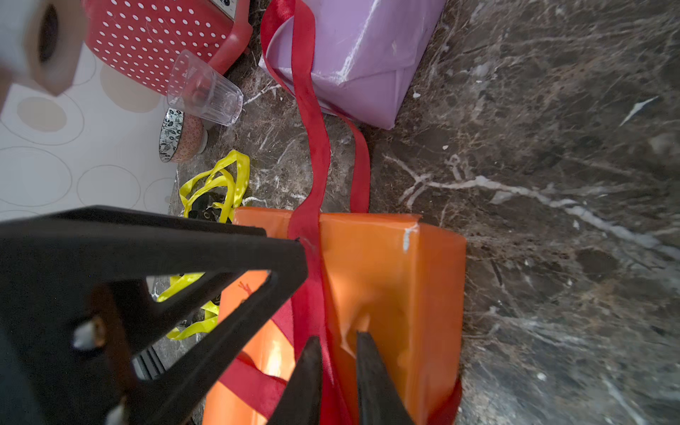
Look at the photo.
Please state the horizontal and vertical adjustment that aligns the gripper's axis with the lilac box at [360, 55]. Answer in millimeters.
Move the gripper 14 mm right and 104 mm up.
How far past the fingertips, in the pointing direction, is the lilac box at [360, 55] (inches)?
About 5.3 in along the axis.
